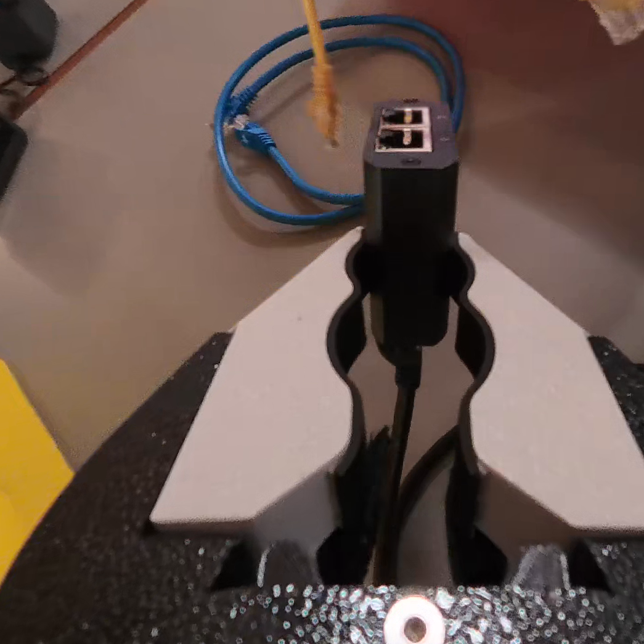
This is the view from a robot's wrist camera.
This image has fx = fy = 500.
camera-to-pixel (164, 16) distance: 455 mm
pixel (569, 354) compared to pixel (91, 119), nearer: Pixel (569, 354)
pixel (578, 505)/pixel (297, 93) farther from lens: Pixel (297, 93)
nearer to lens (pixel (82, 22) / pixel (405, 530)): Pixel (405, 530)
true distance pixel (578, 505) to pixel (164, 16): 521 mm
